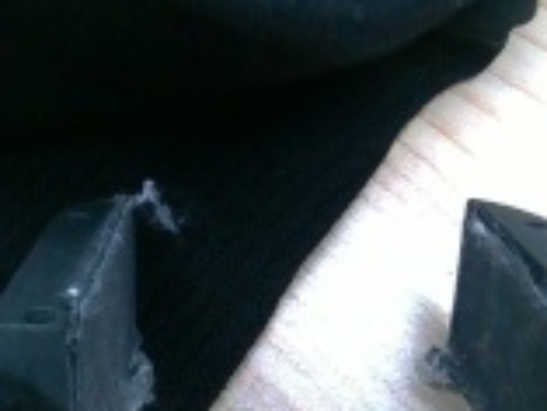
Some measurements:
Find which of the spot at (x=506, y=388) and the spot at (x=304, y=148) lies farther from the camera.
the spot at (x=304, y=148)
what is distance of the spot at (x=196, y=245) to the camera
0.105 m
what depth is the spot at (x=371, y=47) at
0.114 m
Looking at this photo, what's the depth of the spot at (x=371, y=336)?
0.109 m
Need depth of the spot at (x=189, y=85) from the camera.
0.112 m
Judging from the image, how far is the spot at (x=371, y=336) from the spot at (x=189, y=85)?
0.045 m
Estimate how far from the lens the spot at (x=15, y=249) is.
0.105 m
